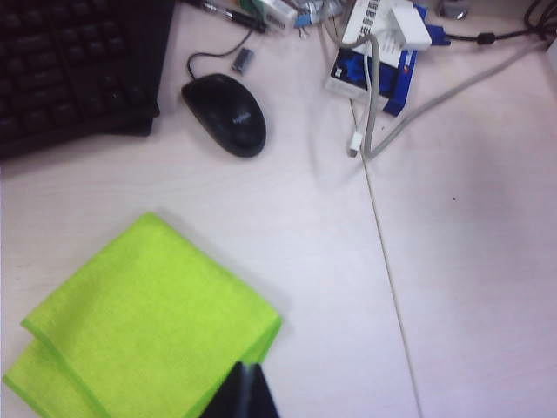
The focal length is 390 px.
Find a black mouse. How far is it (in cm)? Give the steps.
Position in the image: (224, 114)
Opposite edges: (200, 78), (260, 151)
Apparent size = sqrt((260 - 200)**2 + (151 - 78)**2) = 94 px
Real size ~ 10.3 cm
Distance from the camera = focal length * real size / apparent size = 390 * 10.3 / 94 = 42.7 cm
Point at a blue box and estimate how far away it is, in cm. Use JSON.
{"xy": [400, 85], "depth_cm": 47.7}
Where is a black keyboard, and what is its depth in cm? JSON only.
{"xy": [74, 70], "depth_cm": 37.4}
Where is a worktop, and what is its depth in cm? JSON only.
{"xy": [470, 288], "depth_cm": 40.7}
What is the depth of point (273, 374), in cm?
33.9
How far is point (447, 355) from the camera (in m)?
0.37
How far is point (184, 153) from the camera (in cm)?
41.1
